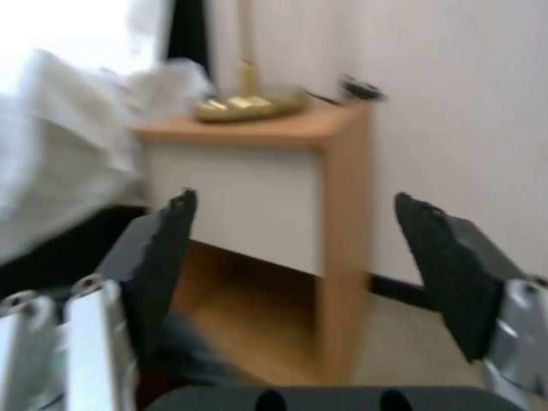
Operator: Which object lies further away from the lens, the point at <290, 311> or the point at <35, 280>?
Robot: point at <290, 311>
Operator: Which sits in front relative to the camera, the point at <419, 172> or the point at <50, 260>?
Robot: point at <50, 260>
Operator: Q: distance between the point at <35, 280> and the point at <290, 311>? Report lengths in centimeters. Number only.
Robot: 52.0
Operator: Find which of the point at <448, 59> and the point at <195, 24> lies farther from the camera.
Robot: point at <195, 24>
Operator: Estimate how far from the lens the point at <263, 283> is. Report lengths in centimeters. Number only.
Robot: 78.4
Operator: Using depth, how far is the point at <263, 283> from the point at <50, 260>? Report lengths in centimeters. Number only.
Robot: 48.1
